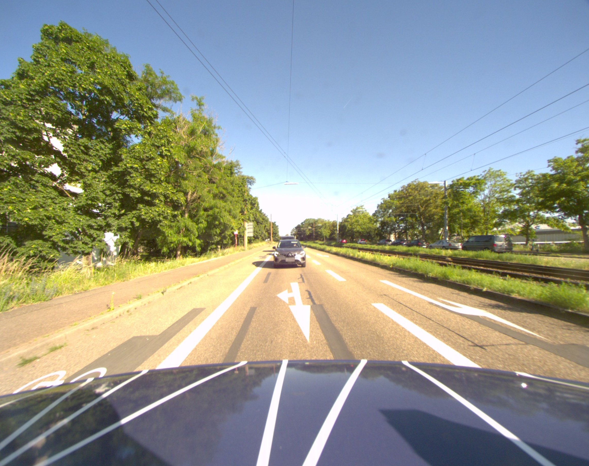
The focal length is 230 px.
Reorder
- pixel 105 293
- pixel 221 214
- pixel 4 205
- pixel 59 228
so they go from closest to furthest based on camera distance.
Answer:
1. pixel 105 293
2. pixel 4 205
3. pixel 59 228
4. pixel 221 214

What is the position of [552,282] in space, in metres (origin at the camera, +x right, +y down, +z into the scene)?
(9.28, 1.79, 8.71)

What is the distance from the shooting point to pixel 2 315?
16.0 ft

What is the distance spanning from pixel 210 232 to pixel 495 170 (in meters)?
42.7

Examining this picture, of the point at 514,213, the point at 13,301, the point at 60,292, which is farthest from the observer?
the point at 514,213

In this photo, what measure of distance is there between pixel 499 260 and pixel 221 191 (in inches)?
791

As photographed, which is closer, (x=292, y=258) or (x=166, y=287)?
(x=166, y=287)

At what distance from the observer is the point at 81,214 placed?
37.1ft

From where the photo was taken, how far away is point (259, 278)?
399 inches

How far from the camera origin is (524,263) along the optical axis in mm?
13244

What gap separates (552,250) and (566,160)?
8.55 m

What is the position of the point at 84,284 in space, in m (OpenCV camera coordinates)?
(-7.39, 1.80, 7.81)

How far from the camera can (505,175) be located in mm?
35771

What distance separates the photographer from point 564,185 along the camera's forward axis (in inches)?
809

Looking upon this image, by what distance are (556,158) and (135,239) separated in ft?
121

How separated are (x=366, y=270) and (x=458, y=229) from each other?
147ft

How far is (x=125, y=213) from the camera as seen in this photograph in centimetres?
1113

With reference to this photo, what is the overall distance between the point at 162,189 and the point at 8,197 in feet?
18.0

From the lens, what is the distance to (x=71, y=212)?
11.5 metres

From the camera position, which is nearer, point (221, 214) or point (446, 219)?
point (221, 214)

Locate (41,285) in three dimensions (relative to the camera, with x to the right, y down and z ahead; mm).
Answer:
(-6548, 1360, 5718)

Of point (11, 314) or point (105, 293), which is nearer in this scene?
point (11, 314)

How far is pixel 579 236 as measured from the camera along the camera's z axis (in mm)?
25012
